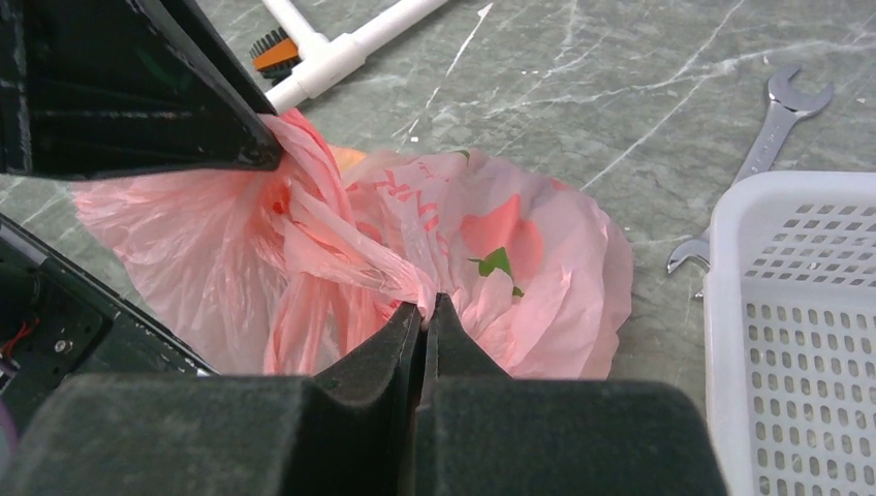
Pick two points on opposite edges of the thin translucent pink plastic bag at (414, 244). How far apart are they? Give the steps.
True size: about 29.8 cm
Opposite edges: (98, 239), (630, 248)
Size in the image = sqrt((630 - 98)^2 + (248 - 239)^2) = 532 px
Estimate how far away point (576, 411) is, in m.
0.032
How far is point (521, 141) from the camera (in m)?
0.397
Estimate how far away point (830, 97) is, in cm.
35.5
